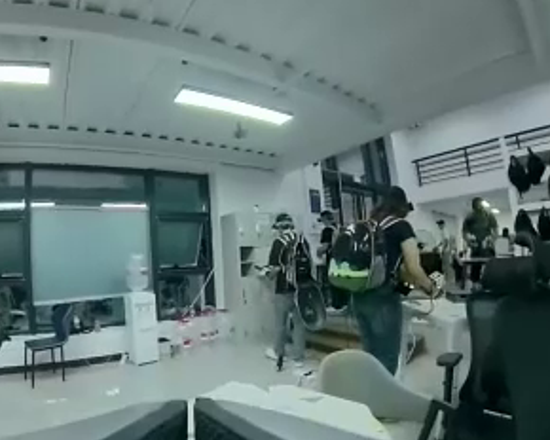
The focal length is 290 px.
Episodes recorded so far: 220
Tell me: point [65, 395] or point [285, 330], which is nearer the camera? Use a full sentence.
Checking point [65, 395] against point [285, 330], the one with less depth is point [65, 395].
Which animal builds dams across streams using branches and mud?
Beavers build dams across streams using branches and mud.
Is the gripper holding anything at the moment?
No, the gripper doesn't appear to be holding anything.
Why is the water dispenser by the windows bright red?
The water dispenser by the windows is actually white, not red.
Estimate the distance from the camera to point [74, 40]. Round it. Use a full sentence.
Seen from the camera, point [74, 40] lies at a depth of 1.7 meters.
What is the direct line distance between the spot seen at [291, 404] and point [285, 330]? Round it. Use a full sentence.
The segment joining the spot seen at [291, 404] and point [285, 330] has a length of 2.4 meters.
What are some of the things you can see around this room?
People, backpacks, chairs, water dispenser, windows, ceiling lights, railing
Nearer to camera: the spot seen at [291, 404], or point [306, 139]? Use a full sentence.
Looking at the spot seen at [291, 404] and point [306, 139], what sits nearer the lens is the spot seen at [291, 404].
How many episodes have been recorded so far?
So far, 220 episodes have been recorded.
